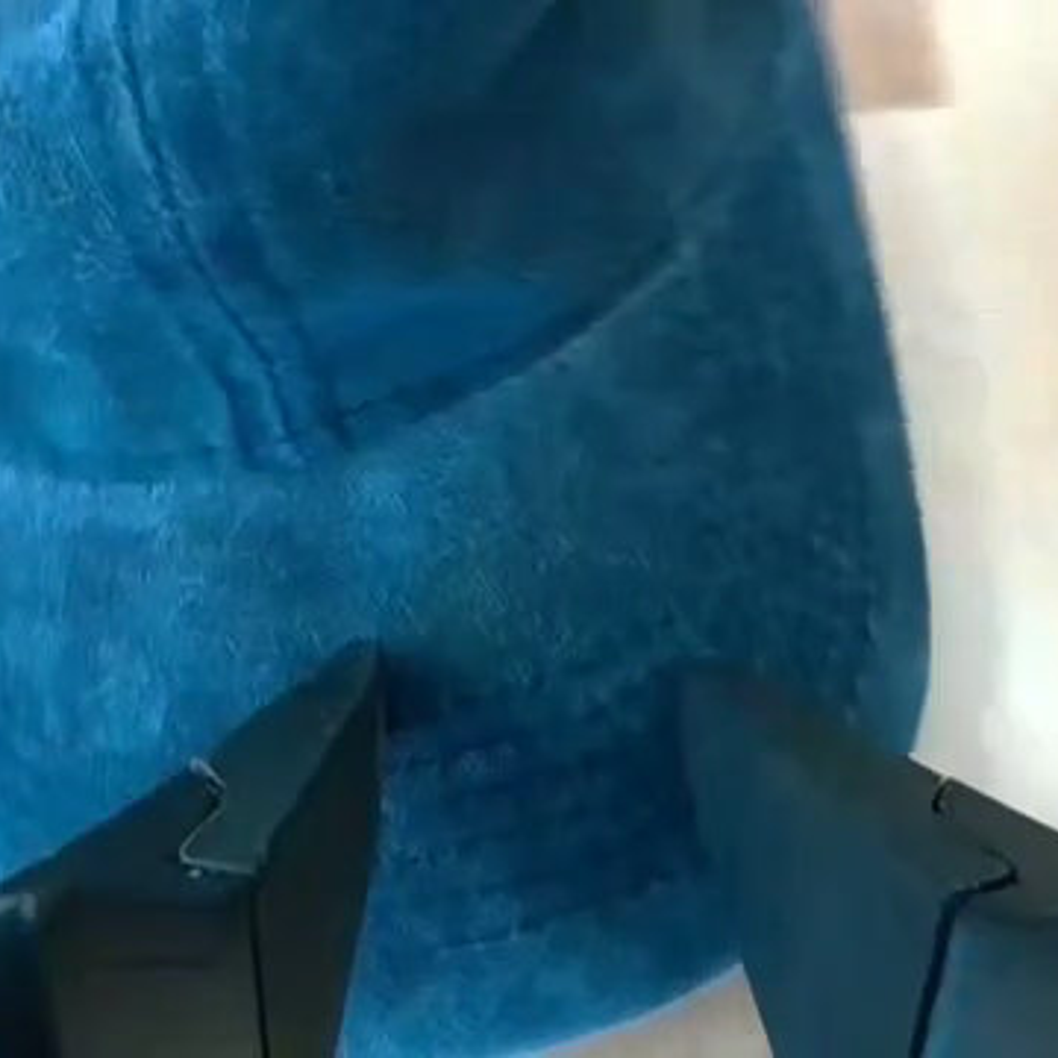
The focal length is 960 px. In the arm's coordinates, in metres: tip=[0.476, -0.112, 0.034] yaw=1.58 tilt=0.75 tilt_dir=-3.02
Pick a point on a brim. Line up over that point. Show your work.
Brim: pixel (524, 880)
Spot straight below the gripper: (557, 705)
Offset right in the image ≈ -0.004 m
Offset up in the image ≈ -0.019 m
Image right, in the arm's axes = (cos(yaw), sin(yaw)) = (cos(1.58), sin(1.58)) = (-0.009, 1.000)
Image up, in the arm's axes = (-sin(yaw), cos(yaw)) = (-1.000, -0.009)
Move = offset right × image right + offset up × image up = -0.004 × (-0.009, 1.000) + (-0.019) × (-1.000, -0.009) = (0.019, -0.004) m
Target = tip + move = (0.476, -0.112) + (0.019, -0.004) = (0.495, -0.116) m
Distance to move = √(0.019² + (-0.004)²) = 0.019 m
Lined up to begin with (within 0.02 m)? 0.019 < 0.02, so yes
